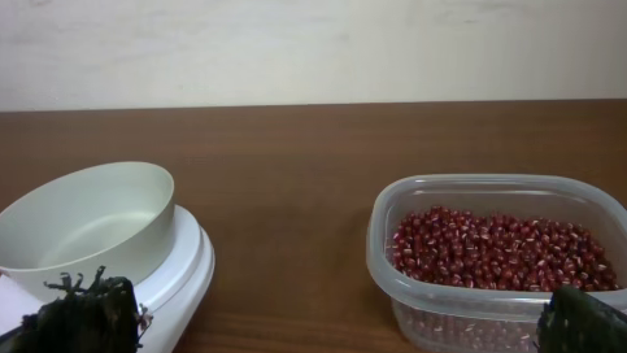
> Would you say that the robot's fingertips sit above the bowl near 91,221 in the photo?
No.
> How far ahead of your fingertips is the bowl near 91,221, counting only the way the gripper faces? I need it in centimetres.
Roughly 21 centimetres.
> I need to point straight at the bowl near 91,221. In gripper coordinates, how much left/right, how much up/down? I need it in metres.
Left 0.21 metres and down 0.12 metres.
